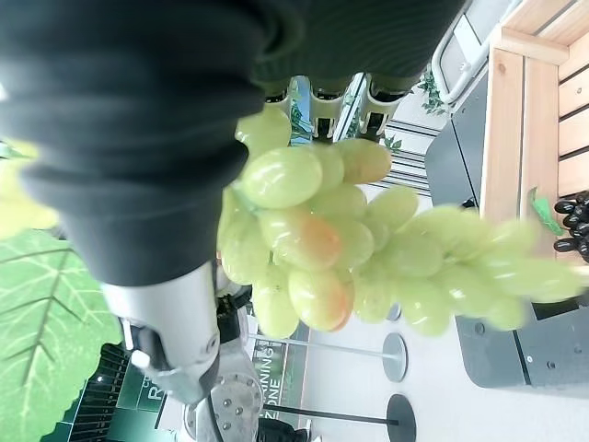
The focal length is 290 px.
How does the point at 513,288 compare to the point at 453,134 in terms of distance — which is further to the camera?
the point at 453,134

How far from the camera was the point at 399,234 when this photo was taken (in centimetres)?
12.2

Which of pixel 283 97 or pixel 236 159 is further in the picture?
pixel 283 97

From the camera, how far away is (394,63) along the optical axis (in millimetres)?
89

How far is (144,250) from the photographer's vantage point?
63 millimetres

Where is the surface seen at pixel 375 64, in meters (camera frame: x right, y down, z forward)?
(0.029, -0.052, 0.089)

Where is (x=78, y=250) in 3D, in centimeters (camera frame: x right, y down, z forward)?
(-4.6, 0.4, 6.7)

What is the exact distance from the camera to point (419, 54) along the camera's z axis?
86mm

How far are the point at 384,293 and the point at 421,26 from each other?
9.2 centimetres

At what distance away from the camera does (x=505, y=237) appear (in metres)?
0.113

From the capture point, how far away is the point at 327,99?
14.1cm

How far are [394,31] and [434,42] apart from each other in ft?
0.053

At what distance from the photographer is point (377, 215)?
123mm

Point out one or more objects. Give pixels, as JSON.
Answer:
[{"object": "grapes", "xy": [313, 231]}]

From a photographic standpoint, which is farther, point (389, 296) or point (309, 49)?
point (389, 296)

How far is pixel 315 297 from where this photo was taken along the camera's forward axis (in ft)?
0.357

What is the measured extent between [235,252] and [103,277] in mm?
55

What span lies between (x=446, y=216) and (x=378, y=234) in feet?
0.094
